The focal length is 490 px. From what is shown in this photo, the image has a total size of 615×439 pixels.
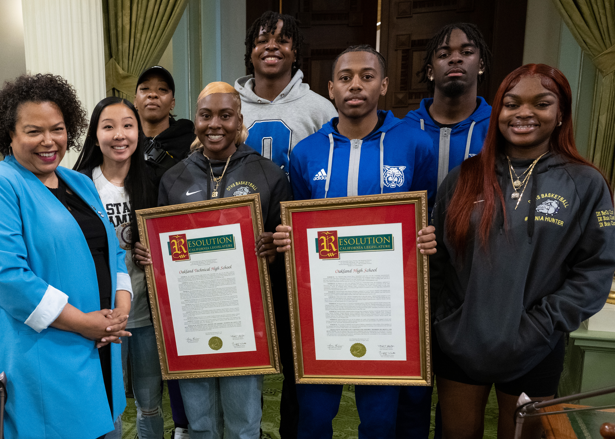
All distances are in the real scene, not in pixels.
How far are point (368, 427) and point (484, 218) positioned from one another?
94 cm

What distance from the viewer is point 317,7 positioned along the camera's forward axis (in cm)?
524

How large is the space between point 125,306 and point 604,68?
3756mm

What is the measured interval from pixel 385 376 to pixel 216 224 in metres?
0.84

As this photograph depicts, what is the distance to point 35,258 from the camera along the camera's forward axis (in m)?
1.39

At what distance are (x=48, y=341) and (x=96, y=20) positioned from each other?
9.01ft

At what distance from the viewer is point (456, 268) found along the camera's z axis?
1722mm

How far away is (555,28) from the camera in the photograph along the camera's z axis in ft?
14.8

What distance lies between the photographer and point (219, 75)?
547cm

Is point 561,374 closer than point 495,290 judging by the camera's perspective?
No

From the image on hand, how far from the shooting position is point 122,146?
6.48 ft

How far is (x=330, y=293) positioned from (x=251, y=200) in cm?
45

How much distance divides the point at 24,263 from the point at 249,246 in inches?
29.0

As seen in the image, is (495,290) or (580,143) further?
(580,143)

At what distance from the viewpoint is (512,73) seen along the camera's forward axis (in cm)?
167

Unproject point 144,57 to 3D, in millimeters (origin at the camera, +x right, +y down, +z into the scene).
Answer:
(-1385, -1369, 4148)

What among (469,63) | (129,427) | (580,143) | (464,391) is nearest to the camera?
(464,391)

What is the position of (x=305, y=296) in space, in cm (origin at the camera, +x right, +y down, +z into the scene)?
(-1, 29, 183)

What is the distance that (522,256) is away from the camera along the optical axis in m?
1.57

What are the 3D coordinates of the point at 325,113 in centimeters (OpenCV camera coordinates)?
(9, -52, 244)

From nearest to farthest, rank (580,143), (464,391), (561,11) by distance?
(464,391)
(561,11)
(580,143)

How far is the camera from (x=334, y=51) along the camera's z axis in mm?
5302

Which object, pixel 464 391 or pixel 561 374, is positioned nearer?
pixel 464 391
